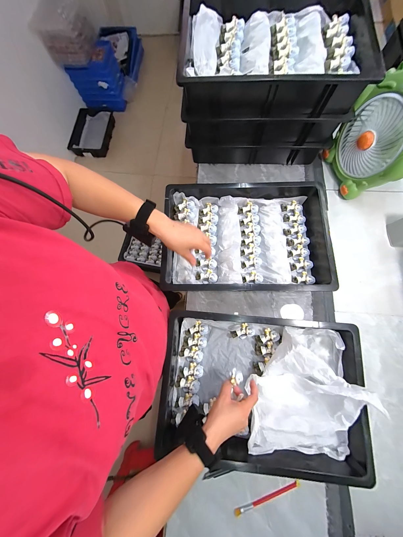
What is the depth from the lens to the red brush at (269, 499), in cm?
43.5
